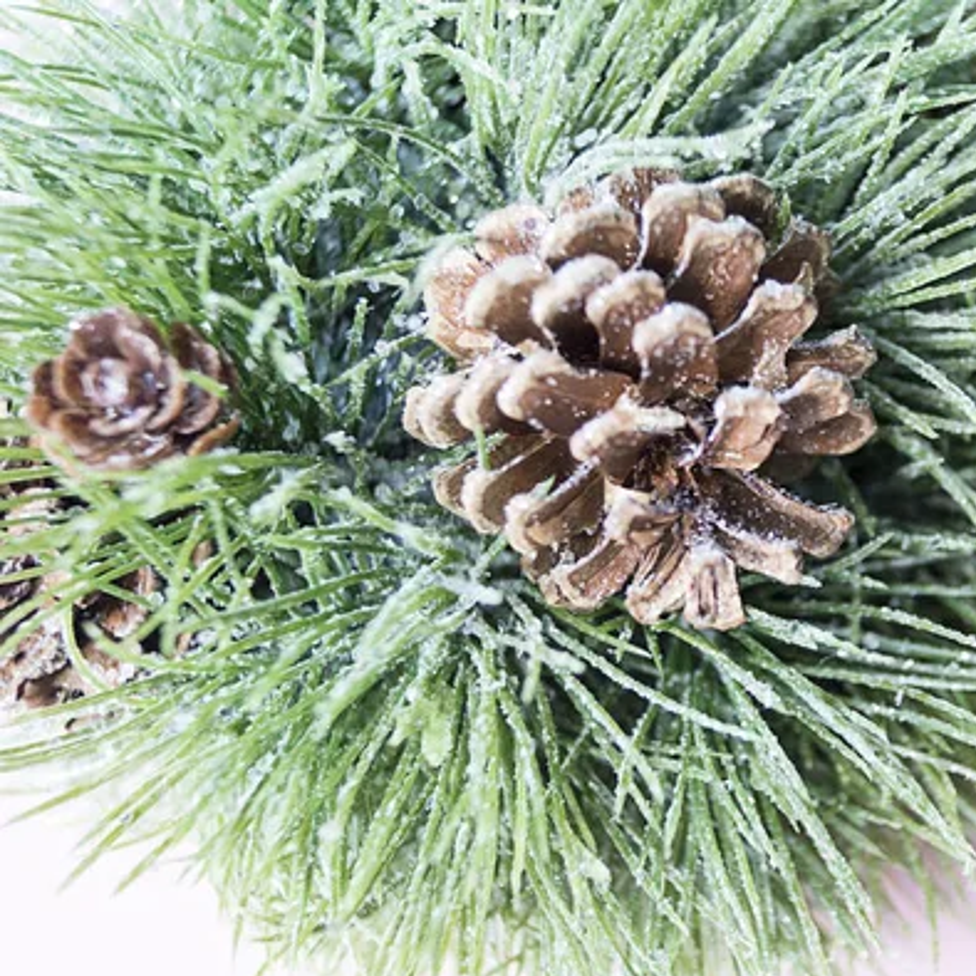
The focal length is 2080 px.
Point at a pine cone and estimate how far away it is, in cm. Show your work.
Pixel: (642, 395)
Edges: (558, 211), (741, 623)
Size in the image = sqrt((741 - 558)^2 + (623 - 211)^2) = 451 px
True size ≈ 5.2 cm
Depth = focal length * true size / size in the image = 2080 * 5.2 / 451 = 24.0 cm
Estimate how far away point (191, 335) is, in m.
0.239
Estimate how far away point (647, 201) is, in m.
0.237
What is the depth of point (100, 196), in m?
0.239
